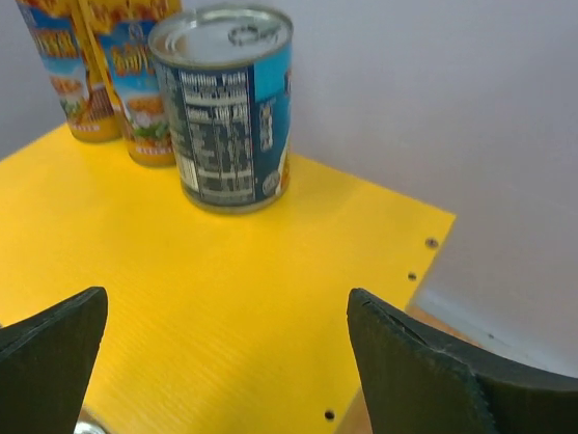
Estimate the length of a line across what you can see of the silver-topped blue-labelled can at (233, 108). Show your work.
Physical size ≈ 7.8 cm
Endpoints: (165, 108), (291, 108)
Size in the image = 291 - 165 = 126 px
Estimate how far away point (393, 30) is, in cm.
44.7
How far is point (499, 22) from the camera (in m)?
0.378
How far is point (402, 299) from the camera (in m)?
0.240
